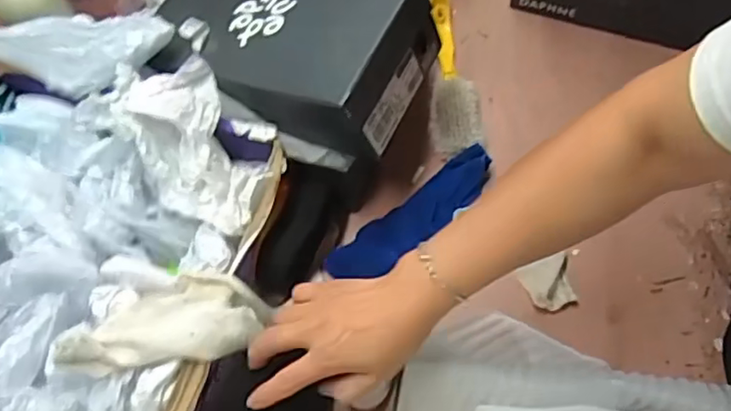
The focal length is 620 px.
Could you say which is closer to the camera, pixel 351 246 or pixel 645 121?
pixel 645 121

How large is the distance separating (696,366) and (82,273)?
576 mm

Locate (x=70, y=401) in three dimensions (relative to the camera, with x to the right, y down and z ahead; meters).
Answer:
(-0.228, 0.152, 0.499)

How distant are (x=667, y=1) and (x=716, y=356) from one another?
1.334ft

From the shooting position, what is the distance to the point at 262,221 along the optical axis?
55.6 centimetres

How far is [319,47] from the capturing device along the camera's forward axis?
1.912ft

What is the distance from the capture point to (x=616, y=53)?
0.747 meters

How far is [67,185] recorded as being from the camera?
0.603m

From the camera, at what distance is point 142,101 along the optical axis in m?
0.552

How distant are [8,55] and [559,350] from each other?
1.887ft

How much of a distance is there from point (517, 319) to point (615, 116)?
288 mm

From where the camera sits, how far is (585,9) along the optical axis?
2.447ft

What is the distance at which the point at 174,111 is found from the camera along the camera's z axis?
1.827 ft

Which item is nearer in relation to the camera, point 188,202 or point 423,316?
point 423,316

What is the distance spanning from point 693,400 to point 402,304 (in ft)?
0.840

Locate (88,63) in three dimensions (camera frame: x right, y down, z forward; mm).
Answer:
(-251, -130, 593)

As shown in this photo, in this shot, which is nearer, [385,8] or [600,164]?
[600,164]

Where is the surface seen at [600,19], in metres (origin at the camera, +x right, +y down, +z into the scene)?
(0.295, -0.232, 0.752)

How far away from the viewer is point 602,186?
15.70 inches

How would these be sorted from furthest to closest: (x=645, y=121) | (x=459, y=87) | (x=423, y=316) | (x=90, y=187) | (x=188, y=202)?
(x=459, y=87) → (x=90, y=187) → (x=188, y=202) → (x=423, y=316) → (x=645, y=121)

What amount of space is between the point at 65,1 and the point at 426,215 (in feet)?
1.524

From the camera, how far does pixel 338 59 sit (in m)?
0.567

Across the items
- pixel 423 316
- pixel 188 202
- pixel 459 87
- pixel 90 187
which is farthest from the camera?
pixel 459 87
